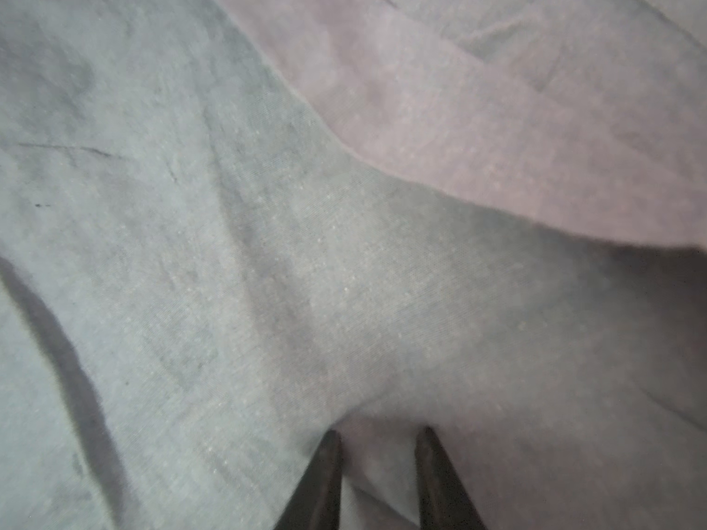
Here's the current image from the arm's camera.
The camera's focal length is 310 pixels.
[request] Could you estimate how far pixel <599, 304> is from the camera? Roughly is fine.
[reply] Depth: 3 inches.
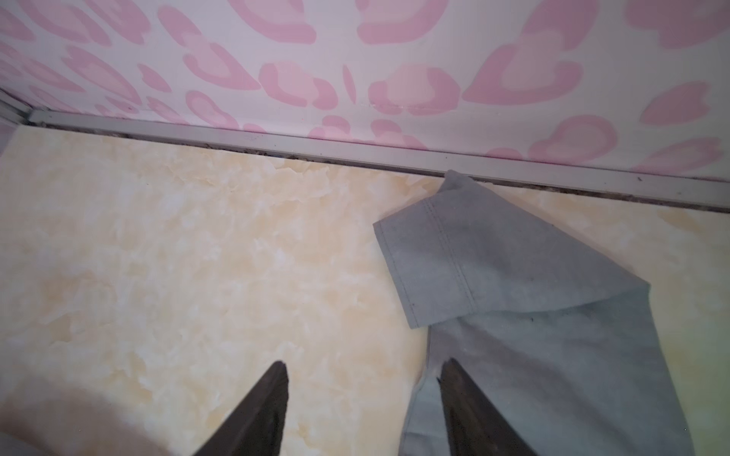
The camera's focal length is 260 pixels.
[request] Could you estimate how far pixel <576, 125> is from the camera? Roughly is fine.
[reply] Depth: 8 inches.
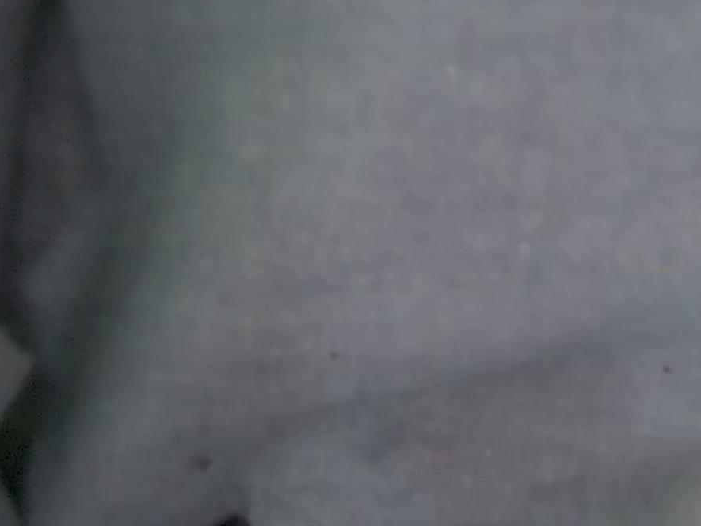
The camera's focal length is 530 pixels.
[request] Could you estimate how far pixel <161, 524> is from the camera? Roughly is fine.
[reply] Depth: 4 inches.
